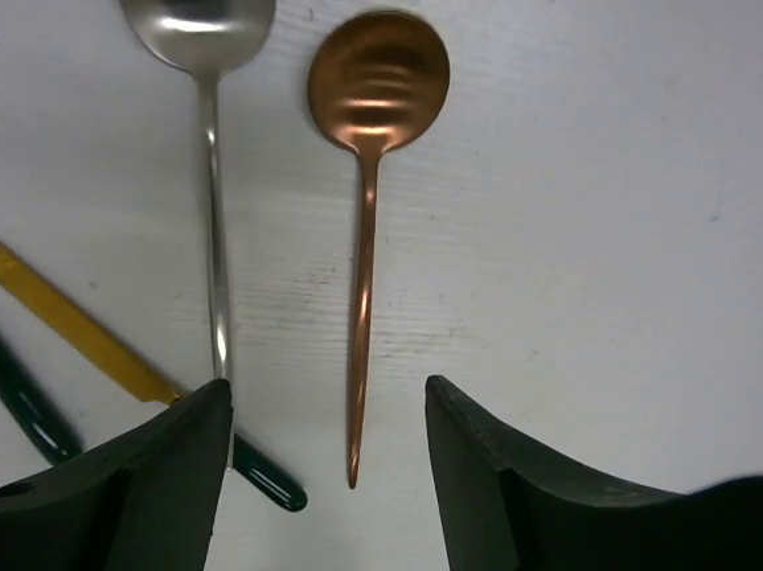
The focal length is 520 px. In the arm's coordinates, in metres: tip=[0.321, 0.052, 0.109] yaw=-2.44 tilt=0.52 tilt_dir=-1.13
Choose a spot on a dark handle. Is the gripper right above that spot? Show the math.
Dark handle: pixel (36, 415)
Going straight down, the gripper lands at: (307, 297)
Gap right in the picture ≈ -0.117 m
Gap up in the picture ≈ -0.042 m
Picture right, in the arm's axes = (cos(yaw), sin(yaw)) = (cos(-2.44), sin(-2.44)) = (-0.764, -0.645)
Picture up, in the arm's axes = (-sin(yaw), cos(yaw)) = (0.645, -0.764)
Move = gap right × picture right + gap up × picture up = -0.117 × (-0.764, -0.645) + (-0.042) × (0.645, -0.764) = (0.062, 0.108) m
New position = tip + move = (0.321, 0.052) + (0.062, 0.108) = (0.383, 0.160) m
Length of the move = √(0.062² + 0.108²) = 0.125 m
Lined up (within 0.02 m)? 0.125 ≥ 0.02, so no
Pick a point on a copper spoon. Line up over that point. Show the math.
Copper spoon: pixel (380, 72)
Going straight down, the gripper lands at: (307, 297)
Gap right in the picture ≈ 0.027 m
Gap up in the picture ≈ 0.087 m
Picture right, in the arm's axes = (cos(yaw), sin(yaw)) = (cos(-2.44), sin(-2.44)) = (-0.764, -0.645)
Picture up, in the arm's axes = (-sin(yaw), cos(yaw)) = (0.645, -0.764)
Move = gap right × picture right + gap up × picture up = 0.027 × (-0.764, -0.645) + 0.087 × (0.645, -0.764) = (0.035, -0.084) m
New position = tip + move = (0.321, 0.052) + (0.035, -0.084) = (0.356, -0.032) m
Length of the move = √(0.035² + (-0.084)²) = 0.091 m
Lined up before moving (within 0.02 m)? 0.091 ≥ 0.02, so no
